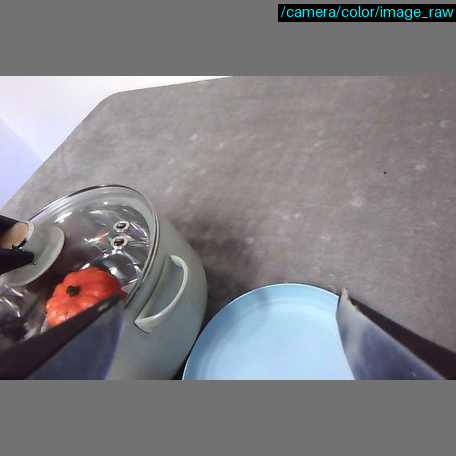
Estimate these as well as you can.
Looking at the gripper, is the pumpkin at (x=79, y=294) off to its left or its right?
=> Left
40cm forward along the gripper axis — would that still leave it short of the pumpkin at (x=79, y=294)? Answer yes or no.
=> No
